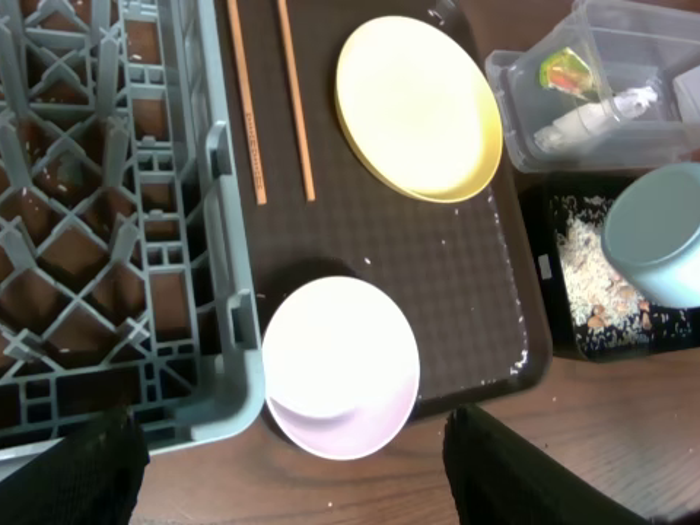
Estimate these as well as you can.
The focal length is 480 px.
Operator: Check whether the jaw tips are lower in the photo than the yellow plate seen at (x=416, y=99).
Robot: Yes.
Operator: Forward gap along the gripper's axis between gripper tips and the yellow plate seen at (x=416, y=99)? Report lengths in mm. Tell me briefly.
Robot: Estimated 397 millimeters.
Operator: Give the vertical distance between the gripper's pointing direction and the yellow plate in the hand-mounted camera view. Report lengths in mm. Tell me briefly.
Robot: Around 14 millimeters up, I think.
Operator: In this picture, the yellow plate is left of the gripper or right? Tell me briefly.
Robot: Going by the photo, right.
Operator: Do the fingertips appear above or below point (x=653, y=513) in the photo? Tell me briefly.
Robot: In the photo, the fingertips are above point (x=653, y=513).
